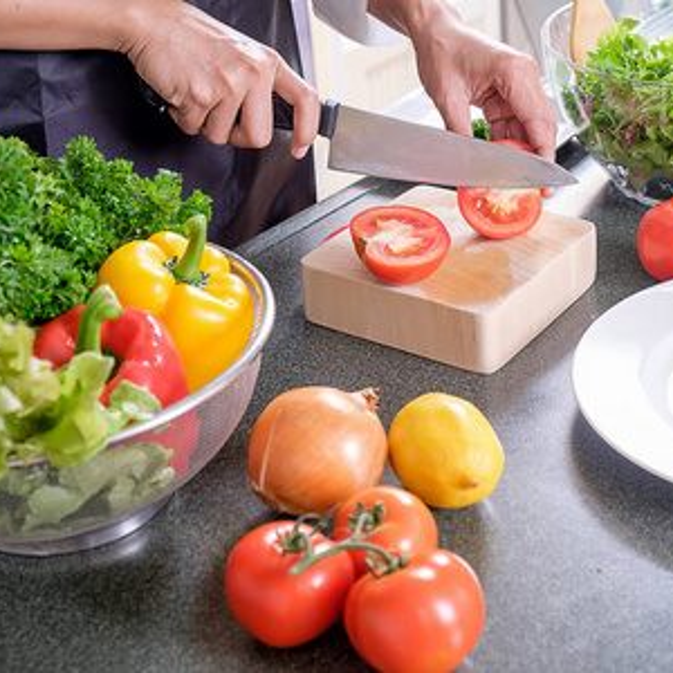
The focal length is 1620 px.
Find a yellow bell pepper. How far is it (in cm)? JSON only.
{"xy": [187, 297], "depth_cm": 92.8}
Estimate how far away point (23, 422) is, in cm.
78.1
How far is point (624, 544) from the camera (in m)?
0.920
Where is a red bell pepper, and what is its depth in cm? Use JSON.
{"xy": [120, 342], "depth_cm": 85.5}
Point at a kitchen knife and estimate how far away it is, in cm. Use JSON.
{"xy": [416, 149], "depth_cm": 115.5}
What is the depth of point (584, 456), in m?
0.996
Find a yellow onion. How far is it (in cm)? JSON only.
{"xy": [317, 449], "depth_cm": 88.8}
